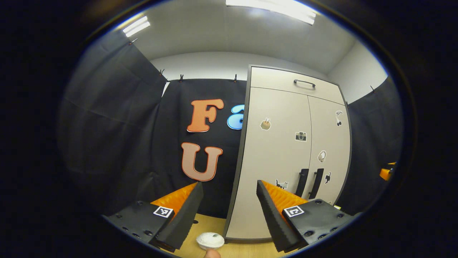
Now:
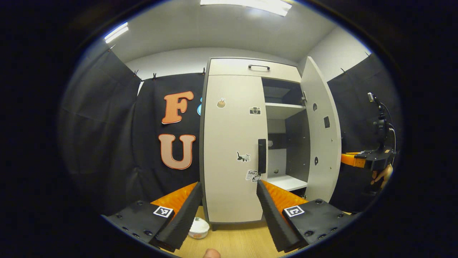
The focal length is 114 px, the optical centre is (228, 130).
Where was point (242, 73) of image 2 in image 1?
[287, 89]
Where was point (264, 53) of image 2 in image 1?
[293, 63]
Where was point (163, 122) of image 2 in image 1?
[188, 129]
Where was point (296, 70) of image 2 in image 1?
[338, 90]
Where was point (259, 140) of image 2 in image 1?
[303, 170]
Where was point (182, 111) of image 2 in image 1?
[210, 120]
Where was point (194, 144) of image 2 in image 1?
[221, 159]
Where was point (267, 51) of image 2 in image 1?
[296, 60]
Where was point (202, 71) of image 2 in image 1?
[234, 78]
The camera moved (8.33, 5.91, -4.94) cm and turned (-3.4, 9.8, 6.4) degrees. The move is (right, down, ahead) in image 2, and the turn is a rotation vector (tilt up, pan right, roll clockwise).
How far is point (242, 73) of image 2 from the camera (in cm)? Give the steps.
In image 1: (287, 89)
Lens distortion: too large to triangulate
Depth: about 45.8 cm
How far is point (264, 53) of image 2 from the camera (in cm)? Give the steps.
In image 1: (293, 63)
Lens distortion: too large to triangulate
Depth: about 171.8 cm
